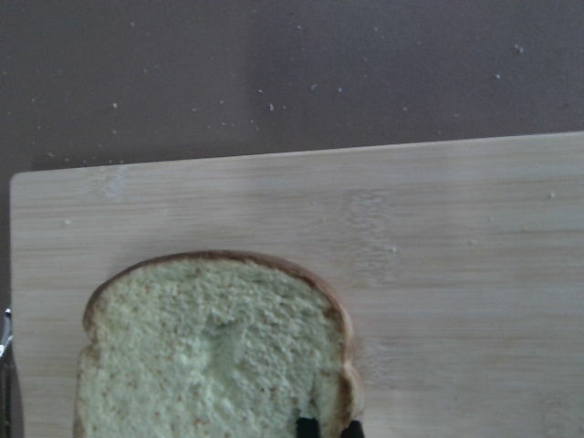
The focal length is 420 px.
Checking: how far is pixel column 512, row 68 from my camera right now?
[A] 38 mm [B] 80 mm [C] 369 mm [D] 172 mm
D

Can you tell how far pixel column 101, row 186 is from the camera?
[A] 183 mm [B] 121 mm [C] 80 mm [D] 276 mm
A

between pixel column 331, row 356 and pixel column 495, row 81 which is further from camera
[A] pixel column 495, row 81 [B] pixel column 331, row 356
A

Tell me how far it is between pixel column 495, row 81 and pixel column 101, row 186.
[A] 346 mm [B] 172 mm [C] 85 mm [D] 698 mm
B

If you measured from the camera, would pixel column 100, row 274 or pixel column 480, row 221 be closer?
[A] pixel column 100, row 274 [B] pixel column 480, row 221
B

